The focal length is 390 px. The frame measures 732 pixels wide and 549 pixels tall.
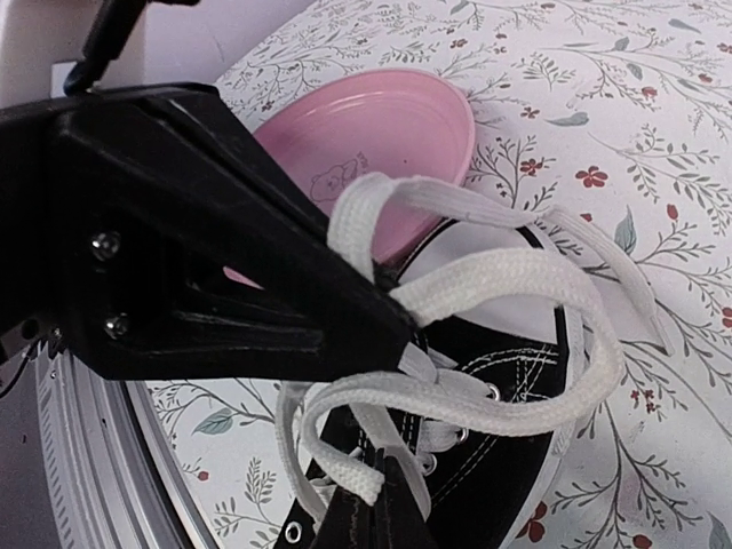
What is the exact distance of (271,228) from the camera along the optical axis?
66mm

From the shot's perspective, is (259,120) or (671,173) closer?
(671,173)

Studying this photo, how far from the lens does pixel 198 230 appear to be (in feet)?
0.21

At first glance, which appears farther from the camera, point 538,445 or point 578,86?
point 578,86

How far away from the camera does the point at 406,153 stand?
0.24m

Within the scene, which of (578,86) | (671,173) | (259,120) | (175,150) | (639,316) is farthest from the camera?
(259,120)

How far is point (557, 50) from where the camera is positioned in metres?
0.25

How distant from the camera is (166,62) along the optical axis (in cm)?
52.6

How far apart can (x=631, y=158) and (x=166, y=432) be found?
1.065ft

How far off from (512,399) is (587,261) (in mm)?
84

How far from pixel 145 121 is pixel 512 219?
121mm

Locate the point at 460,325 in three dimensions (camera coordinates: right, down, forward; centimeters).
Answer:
(3.3, 1.9, 13.4)

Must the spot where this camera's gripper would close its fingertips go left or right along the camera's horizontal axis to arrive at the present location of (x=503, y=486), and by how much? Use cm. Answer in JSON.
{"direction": "right", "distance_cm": 4.4}

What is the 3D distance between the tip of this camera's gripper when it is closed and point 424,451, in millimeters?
30

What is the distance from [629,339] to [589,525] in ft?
0.25

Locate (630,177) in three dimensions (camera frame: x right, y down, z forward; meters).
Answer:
(0.140, -0.050, 0.171)

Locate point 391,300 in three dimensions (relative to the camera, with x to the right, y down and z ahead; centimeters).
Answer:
(0.4, 0.5, 7.1)

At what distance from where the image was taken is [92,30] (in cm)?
6.2

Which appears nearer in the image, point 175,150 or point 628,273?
point 175,150

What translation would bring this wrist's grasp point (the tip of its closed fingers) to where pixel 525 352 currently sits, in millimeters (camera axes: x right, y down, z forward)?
(52, -25, 29)

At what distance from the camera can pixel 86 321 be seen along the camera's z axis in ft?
0.24

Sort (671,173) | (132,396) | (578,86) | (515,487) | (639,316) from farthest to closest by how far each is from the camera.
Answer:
1. (132,396)
2. (578,86)
3. (671,173)
4. (639,316)
5. (515,487)

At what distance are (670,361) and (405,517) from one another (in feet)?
0.43

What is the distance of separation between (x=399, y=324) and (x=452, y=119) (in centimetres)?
19.7

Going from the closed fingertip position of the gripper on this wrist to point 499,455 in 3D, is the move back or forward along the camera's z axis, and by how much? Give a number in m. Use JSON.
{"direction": "forward", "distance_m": 0.022}

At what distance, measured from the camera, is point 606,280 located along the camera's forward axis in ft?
0.50

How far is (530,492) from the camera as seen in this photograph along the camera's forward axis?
0.350 ft
